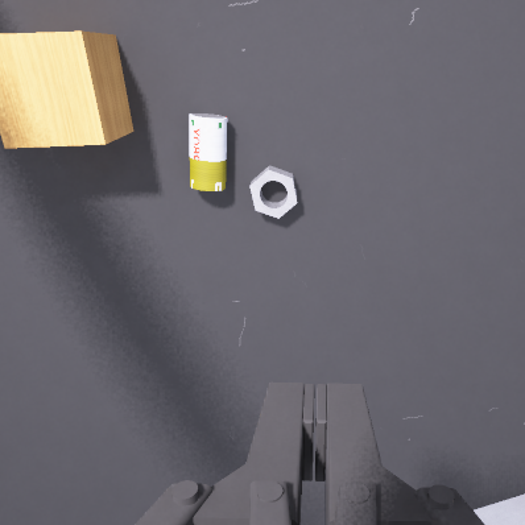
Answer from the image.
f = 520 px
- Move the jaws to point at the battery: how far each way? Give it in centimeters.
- 7.8 cm left and 2.3 cm up, then it's aligned.
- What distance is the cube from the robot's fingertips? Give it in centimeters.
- The gap is 28.3 cm.
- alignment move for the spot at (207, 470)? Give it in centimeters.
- Translate 11.4 cm left and 29.2 cm down.
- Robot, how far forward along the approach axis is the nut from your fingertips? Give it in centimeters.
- 28.1 cm or so.
